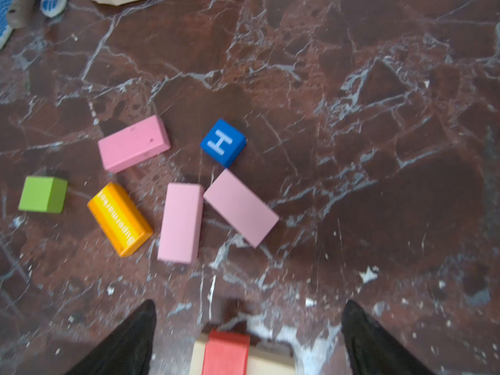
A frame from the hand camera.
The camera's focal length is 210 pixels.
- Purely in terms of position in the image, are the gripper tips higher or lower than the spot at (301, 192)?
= lower
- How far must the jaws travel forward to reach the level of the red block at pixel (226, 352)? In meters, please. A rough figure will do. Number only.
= 0.02
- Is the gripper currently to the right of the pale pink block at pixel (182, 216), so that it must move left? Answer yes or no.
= yes
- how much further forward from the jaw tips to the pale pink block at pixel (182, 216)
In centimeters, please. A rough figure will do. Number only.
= 9
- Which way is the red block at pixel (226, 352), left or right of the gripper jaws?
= left
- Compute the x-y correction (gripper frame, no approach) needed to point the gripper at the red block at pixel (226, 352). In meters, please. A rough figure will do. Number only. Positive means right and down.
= [-0.01, 0.07]
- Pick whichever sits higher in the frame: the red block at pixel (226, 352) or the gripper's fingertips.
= the gripper's fingertips
